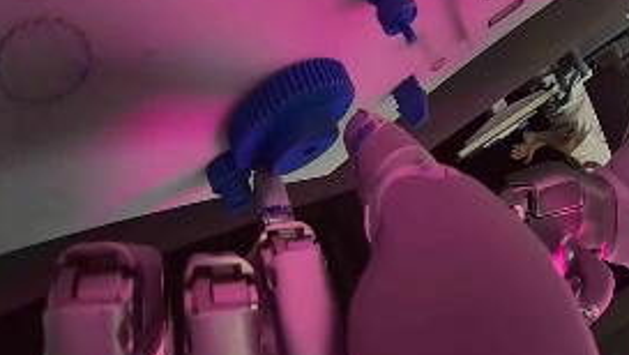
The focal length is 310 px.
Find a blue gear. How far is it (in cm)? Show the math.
Location: (293, 114)
Endpoints: (240, 169), (341, 68)
Size in the image = sqrt((341 - 240)**2 + (169 - 68)**2) = 143 px
Physical size ~ 5.9 cm
Distance = focal length * physical size / size in the image = 310 * 5.9 / 143 = 12.8 cm
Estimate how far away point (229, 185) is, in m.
0.15
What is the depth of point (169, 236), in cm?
23.4
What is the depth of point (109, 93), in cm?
6.9
